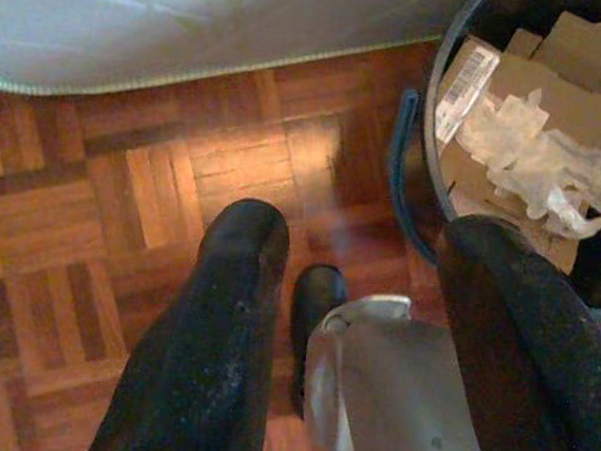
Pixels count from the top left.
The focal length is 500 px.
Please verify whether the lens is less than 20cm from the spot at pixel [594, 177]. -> no
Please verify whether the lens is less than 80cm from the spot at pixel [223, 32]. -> yes
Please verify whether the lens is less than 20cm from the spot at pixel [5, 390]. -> no
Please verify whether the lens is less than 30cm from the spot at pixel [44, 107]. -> no
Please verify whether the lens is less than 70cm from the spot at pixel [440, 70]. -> yes
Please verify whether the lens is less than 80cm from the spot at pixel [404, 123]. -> yes
